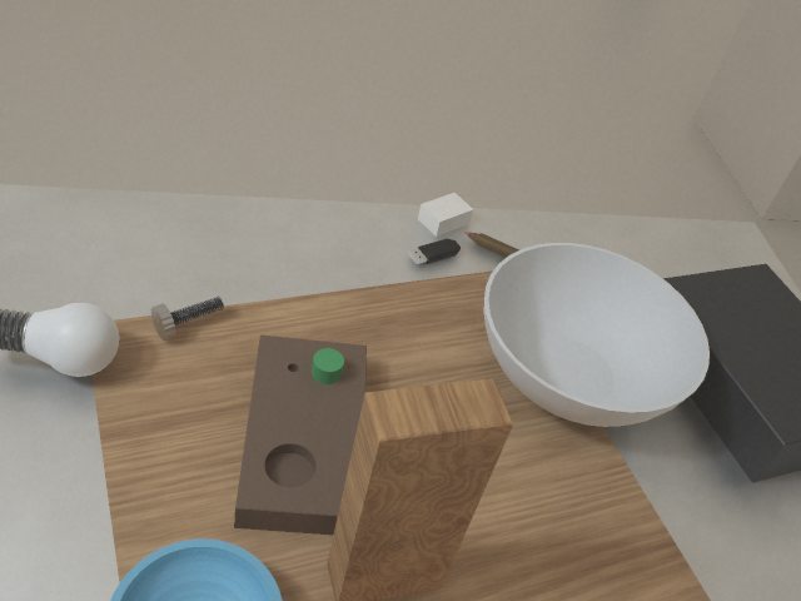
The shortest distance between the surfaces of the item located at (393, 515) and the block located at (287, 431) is 14mm.
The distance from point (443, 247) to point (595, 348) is 144mm.
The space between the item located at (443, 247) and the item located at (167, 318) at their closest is 160mm.
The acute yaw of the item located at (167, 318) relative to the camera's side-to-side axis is 35°.
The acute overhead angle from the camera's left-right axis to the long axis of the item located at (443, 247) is 31°.
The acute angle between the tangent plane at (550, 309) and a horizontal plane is 43°.
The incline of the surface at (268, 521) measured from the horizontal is 90°.
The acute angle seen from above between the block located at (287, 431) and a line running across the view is 89°.
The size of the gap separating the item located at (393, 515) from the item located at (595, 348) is 104mm.
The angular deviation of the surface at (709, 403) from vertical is 0°.
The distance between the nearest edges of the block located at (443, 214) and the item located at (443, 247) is 11mm.
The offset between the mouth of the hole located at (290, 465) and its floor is 10mm.
